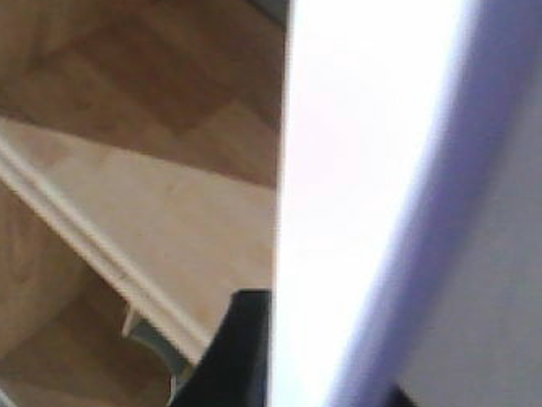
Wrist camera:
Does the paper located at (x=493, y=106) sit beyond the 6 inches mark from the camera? No.
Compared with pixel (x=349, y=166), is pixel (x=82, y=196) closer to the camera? No.
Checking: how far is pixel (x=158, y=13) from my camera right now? 29.2 inches.
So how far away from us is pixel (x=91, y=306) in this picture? 45.9 inches.
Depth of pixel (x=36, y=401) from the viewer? 43.1 inches.
